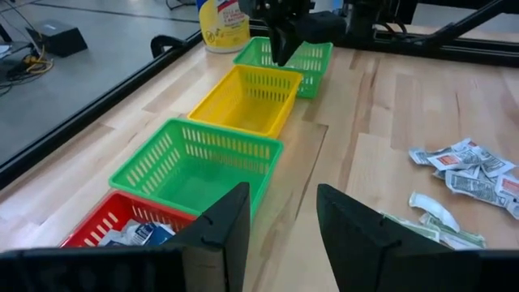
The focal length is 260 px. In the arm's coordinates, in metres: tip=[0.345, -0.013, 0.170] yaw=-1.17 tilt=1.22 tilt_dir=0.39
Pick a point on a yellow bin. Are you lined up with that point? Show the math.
Yellow bin: pixel (247, 105)
Going straight down, the gripper lands: below the image
Offset right in the image ≈ -0.031 m
Offset up in the image ≈ 0.309 m
Image right, in the arm's axes = (cos(yaw), sin(yaw)) = (cos(-1.17), sin(-1.17)) = (0.390, -0.921)
Image up, in the arm's axes = (-sin(yaw), cos(yaw)) = (0.921, 0.390)
Move = offset right × image right + offset up × image up = -0.031 × (0.390, -0.921) + 0.309 × (0.921, 0.390) = (0.272, 0.149) m
Goal = tip + move = (0.345, -0.013) + (0.272, 0.149) = (0.617, 0.136) m
Distance to move = √(0.272² + 0.149²) = 0.310 m
Lined up (within 0.02 m)? 0.310 ≥ 0.02, so no
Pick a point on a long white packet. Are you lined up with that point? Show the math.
Long white packet: pixel (422, 202)
Going straight down, the gripper lands: below the image
Offset right in the image ≈ 0.169 m
Offset up in the image ≈ 0.109 m
Image right, in the arm's axes = (cos(yaw), sin(yaw)) = (cos(-1.17), sin(-1.17)) = (0.390, -0.921)
Image up, in the arm's axes = (-sin(yaw), cos(yaw)) = (0.921, 0.390)
Move = offset right × image right + offset up × image up = 0.169 × (0.390, -0.921) + 0.109 × (0.921, 0.390) = (0.166, -0.113) m
Goal = tip + move = (0.345, -0.013) + (0.166, -0.113) = (0.511, -0.126) m
Distance to move = √(0.166² + (-0.113)²) = 0.201 m
Lined up (within 0.02 m)? 0.201 ≥ 0.02, so no
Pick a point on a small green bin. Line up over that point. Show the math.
Small green bin: pixel (197, 157)
Going straight down, the gripper lands: below the image
Offset right in the image ≈ -0.092 m
Offset up in the image ≈ 0.188 m
Image right, in the arm's axes = (cos(yaw), sin(yaw)) = (cos(-1.17), sin(-1.17)) = (0.390, -0.921)
Image up, in the arm's axes = (-sin(yaw), cos(yaw)) = (0.921, 0.390)
Move = offset right × image right + offset up × image up = -0.092 × (0.390, -0.921) + 0.188 × (0.921, 0.390) = (0.137, 0.158) m
Goal = tip + move = (0.345, -0.013) + (0.137, 0.158) = (0.482, 0.145) m
Distance to move = √(0.137² + 0.158²) = 0.209 m
Lined up to begin with (within 0.02 m)? 0.209 ≥ 0.02, so no
